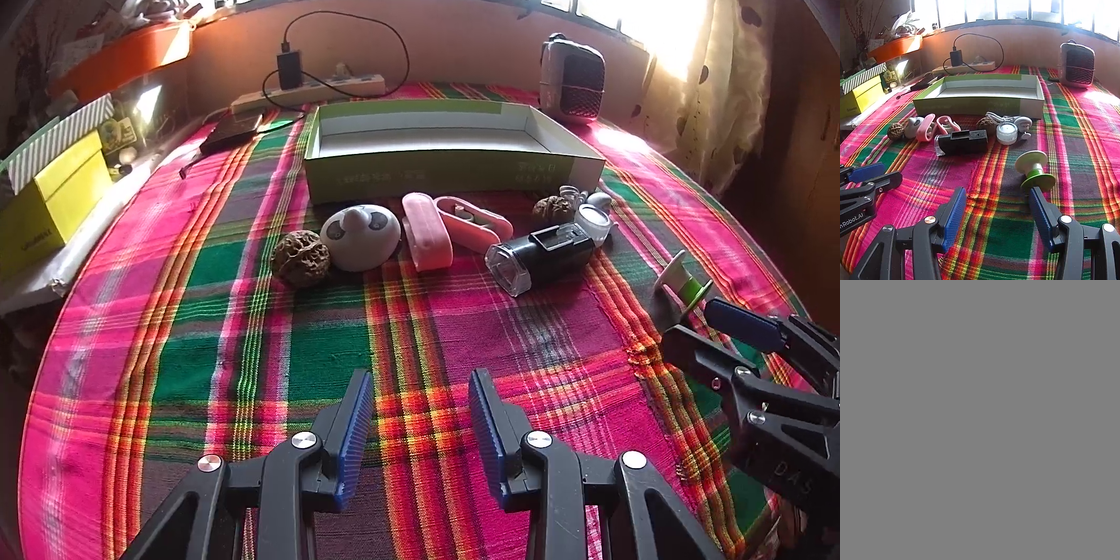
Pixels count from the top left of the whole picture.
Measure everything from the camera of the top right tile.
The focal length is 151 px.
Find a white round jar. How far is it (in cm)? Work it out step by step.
Position in the image: (1007, 133)
Opposite edges: (996, 133), (1017, 133)
Size in the image = 1017 - 996 = 21 px
Real size ≈ 2.8 cm
Depth = focal length × real size / size in the image = 151 × 2.8 / 21 = 20.1 cm
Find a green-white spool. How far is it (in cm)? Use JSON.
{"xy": [1035, 171], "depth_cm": 13.2}
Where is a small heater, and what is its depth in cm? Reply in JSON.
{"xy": [1076, 65], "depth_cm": 32.2}
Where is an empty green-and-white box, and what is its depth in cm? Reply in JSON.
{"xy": [980, 103], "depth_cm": 23.6}
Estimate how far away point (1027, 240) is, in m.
0.109
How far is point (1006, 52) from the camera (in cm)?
54.8
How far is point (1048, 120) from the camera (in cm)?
23.6
